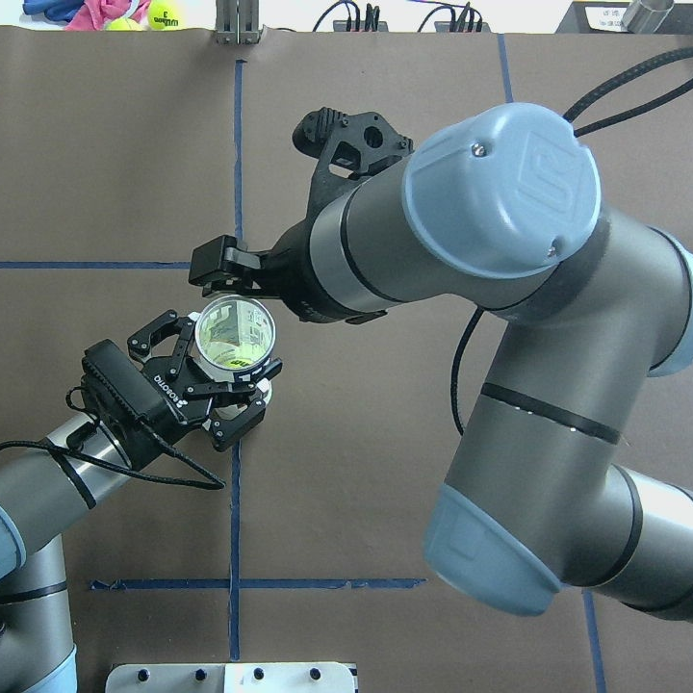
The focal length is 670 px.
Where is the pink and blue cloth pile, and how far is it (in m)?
(77, 14), 1.160 m
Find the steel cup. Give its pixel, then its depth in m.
(641, 16), 1.078 m
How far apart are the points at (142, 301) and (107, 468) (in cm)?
34.7
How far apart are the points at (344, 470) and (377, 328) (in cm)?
19.0
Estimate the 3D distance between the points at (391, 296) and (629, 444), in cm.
59.1
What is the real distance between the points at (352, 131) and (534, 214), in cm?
17.9
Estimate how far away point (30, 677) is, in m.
0.604
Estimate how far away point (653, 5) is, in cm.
107.5
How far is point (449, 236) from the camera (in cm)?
30.9
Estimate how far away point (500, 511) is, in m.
0.346
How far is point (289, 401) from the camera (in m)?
0.832
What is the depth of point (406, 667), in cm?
72.9
